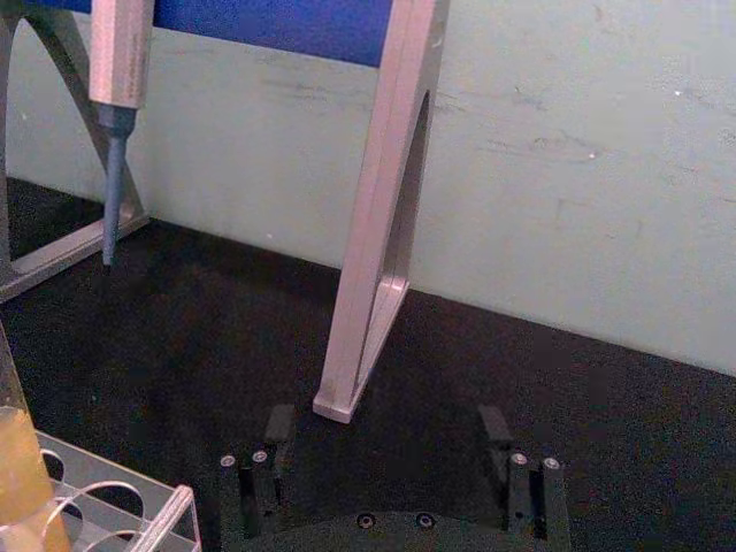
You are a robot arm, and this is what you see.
Say which is nearer to the lens: point (667,370) or point (132,381).
point (132,381)
From this vantage point, how far off is point (314,129)? Use cm. Number only.
39.6
So how far away from us is point (598,51) in this picture? Use cm. Number only.
30.4
What's the depth to point (694,461)? Use cm. Number only.
29.7
Give an estimate of the distance between point (314,129) and point (62,381). Use cm. Number only.
27.0
From the viewpoint of this shot, is point (645,82) under 22 centimetres away? True or false?
false
